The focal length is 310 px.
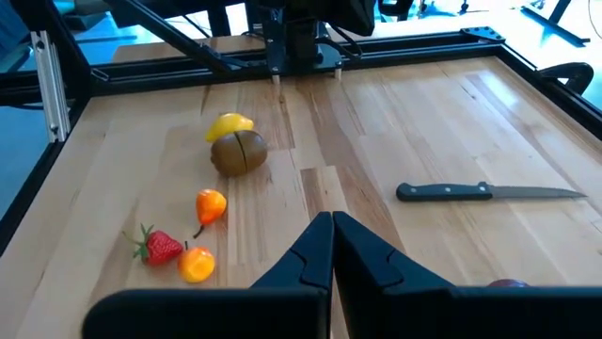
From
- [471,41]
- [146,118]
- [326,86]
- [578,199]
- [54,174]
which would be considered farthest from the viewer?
[471,41]

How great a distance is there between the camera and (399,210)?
33.7cm

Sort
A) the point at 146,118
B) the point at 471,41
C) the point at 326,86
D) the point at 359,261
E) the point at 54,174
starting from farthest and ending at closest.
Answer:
1. the point at 471,41
2. the point at 326,86
3. the point at 146,118
4. the point at 54,174
5. the point at 359,261

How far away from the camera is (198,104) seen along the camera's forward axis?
47.8cm

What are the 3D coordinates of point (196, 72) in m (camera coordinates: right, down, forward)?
(-0.187, -0.163, 0.510)

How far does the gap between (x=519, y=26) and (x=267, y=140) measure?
3.199 meters

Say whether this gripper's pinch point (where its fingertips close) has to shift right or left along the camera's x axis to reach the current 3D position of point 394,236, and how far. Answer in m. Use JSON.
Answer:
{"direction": "right", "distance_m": 0.080}

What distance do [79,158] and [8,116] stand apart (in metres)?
0.186

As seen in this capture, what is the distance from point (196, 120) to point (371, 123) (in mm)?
258

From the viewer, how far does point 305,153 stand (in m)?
0.400

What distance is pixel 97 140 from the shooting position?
423 mm

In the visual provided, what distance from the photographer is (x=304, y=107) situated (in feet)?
1.534

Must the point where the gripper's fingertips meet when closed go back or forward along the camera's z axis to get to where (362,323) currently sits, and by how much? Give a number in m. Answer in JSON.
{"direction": "back", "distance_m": 0.040}

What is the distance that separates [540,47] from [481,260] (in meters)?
2.901

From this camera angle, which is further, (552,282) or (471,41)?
(471,41)

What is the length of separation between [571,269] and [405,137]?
0.739ft

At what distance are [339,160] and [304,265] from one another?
1.077ft

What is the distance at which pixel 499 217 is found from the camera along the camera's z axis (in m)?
0.329

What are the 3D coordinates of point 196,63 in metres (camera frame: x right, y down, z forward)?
(-0.194, -0.186, 0.529)

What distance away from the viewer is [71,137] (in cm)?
42.8

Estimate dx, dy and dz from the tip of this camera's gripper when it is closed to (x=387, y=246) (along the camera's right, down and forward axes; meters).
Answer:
(0.009, 0.001, -0.033)

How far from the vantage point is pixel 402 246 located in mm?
308

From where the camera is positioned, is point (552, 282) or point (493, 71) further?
point (493, 71)

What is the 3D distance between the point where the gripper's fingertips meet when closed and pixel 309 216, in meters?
0.227

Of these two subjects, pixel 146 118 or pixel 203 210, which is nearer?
pixel 203 210

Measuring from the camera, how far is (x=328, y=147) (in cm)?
40.7

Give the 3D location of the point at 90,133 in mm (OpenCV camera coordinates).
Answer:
(-313, -53, 434)
